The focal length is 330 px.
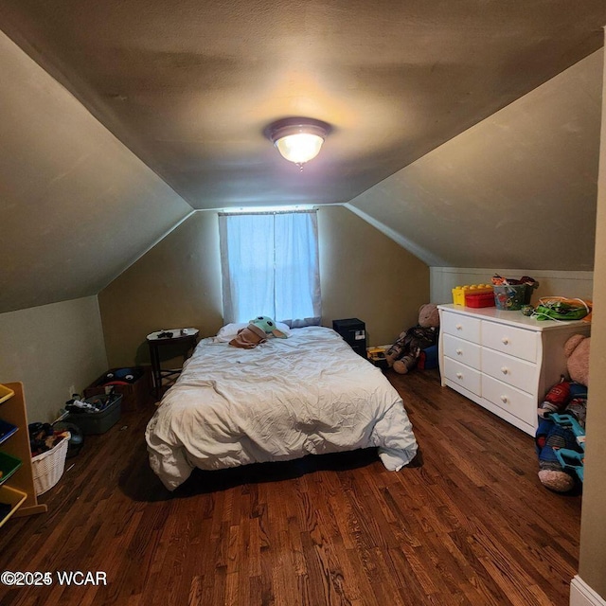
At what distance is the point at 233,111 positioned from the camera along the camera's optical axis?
1.56m

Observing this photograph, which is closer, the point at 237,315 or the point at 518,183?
the point at 518,183

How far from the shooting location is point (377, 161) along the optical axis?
8.09 feet

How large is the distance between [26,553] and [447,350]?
3.50 meters

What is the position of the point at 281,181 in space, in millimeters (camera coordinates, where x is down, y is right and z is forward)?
(-1084, -190, 2930)

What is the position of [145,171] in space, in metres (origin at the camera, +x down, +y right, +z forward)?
(-0.91, -1.09, 2.27)

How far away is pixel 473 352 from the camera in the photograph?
3.04 m

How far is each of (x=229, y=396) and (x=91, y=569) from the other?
1.03m

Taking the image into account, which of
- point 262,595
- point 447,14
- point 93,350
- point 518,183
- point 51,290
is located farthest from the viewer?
point 93,350

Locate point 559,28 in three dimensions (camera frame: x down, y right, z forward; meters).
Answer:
(-0.90, 0.84, 1.08)

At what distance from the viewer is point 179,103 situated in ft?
4.78

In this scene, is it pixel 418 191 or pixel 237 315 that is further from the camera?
pixel 237 315

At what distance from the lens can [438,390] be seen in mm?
3428

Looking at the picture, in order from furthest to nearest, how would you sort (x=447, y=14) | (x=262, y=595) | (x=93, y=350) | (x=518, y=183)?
(x=93, y=350) → (x=518, y=183) → (x=262, y=595) → (x=447, y=14)

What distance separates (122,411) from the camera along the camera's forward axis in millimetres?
3355

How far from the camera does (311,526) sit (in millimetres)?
1771

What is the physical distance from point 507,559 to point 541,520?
362 millimetres

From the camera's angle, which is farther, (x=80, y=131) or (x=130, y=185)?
(x=130, y=185)

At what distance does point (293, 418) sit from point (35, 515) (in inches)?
63.5

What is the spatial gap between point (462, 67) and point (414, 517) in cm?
215

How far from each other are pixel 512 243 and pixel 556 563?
2163 mm

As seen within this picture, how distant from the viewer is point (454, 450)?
93.8 inches

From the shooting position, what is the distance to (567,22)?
3.47ft
